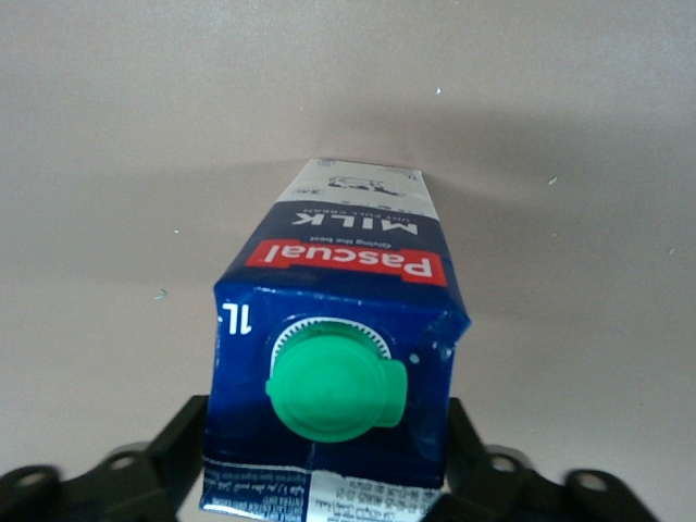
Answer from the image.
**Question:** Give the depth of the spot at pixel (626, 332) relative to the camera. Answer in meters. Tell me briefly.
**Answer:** The spot at pixel (626, 332) is at a depth of 0.323 m.

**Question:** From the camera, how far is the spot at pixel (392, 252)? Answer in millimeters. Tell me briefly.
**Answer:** In camera coordinates, the spot at pixel (392, 252) has a depth of 136 mm.

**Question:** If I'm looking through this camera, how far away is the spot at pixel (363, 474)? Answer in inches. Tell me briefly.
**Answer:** Along the camera's viewing axis, the spot at pixel (363, 474) is 4.7 in out.

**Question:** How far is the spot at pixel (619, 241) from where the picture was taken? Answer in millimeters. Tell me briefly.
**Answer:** From the viewpoint of this photo, the spot at pixel (619, 241) is 294 mm away.

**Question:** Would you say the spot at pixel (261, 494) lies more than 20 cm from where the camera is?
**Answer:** no

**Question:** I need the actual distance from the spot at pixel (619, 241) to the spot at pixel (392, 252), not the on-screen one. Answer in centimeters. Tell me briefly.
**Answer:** From the spot at pixel (619, 241) to the spot at pixel (392, 252) it is 23.6 cm.

